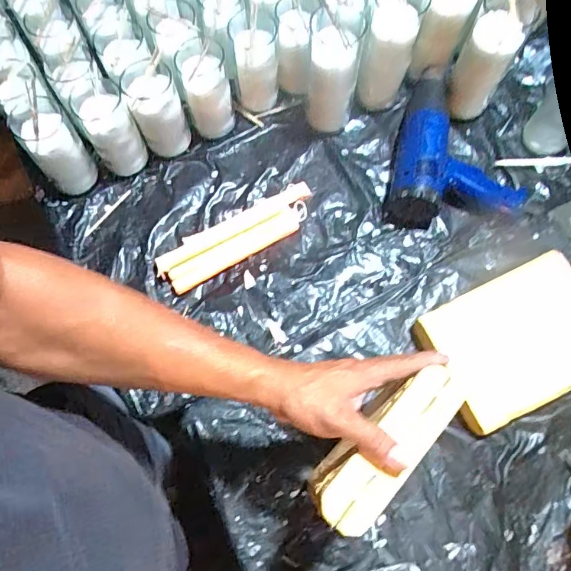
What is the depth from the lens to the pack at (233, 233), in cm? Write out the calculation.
Edge pixels: (158, 277), (311, 193)
Actual size across the line of sight ≈ 24.6 cm
Size in the image = √((311 − 158)² + (277 − 193)²) = 175 px
Focal length ≈ 460 px
Depth = focal length × actual size ÷ size in the image = 460 × 24.6 ÷ 175 = 64.7 cm
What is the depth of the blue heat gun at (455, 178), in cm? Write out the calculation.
Edge pixels: (427, 70), (426, 228)
Actual size across the line of sight ≈ 22.7 cm
Size in the image = √((427 − 426)² + (228 − 70)²) = 158 px
Depth = focal length × actual size ÷ size in the image = 460 × 22.7 ÷ 158 = 66.1 cm
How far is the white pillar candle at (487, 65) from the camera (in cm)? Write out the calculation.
Edge pixels: (509, 12), (453, 118)
Actual size across the line of sight ≈ 17.3 cm
Size in the image = √((509 − 453)² + (118 − 12)²) = 120 px
Depth = focal length × actual size ÷ size in the image = 460 × 17.3 ÷ 120 = 66.3 cm
